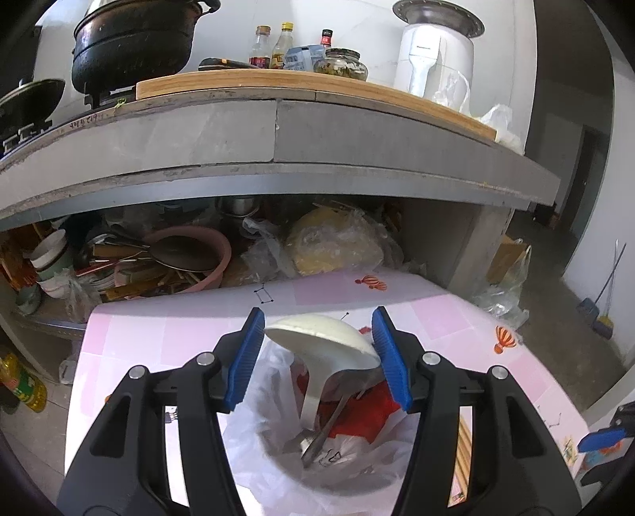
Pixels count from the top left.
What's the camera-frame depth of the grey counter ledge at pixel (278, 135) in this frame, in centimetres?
Looks like 18.9 centimetres.
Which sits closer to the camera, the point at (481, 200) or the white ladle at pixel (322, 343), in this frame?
The white ladle at pixel (322, 343) is closer to the camera.
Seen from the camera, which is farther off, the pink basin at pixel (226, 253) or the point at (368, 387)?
Farther: the pink basin at pixel (226, 253)
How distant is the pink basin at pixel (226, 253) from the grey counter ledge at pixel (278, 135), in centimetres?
Somewhere around 36.5 centimetres.
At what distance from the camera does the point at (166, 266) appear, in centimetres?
Close to 42.6 centimetres.
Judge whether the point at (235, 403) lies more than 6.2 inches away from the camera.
nope
